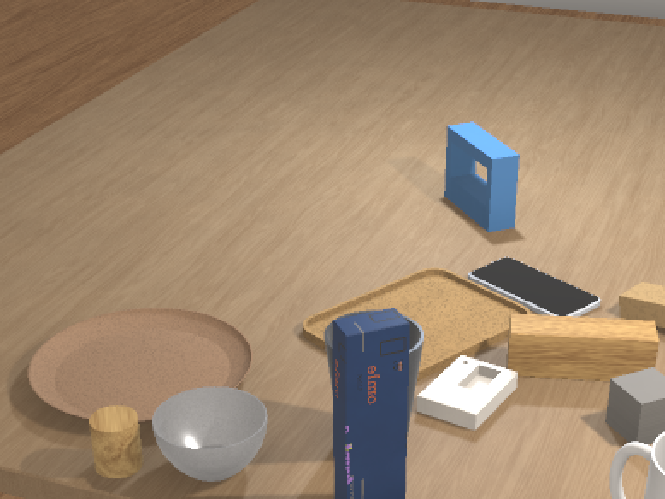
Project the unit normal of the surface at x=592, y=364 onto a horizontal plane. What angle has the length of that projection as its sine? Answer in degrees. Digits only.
90

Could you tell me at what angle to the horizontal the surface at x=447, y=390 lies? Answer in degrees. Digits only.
0

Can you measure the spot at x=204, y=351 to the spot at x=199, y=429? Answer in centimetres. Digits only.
16

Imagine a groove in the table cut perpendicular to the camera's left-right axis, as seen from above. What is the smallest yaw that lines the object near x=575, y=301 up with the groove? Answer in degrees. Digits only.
40

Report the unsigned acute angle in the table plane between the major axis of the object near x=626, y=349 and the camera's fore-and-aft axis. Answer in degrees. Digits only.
83

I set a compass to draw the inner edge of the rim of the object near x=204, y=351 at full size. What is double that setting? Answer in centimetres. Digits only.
21

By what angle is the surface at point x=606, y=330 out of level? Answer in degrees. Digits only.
2

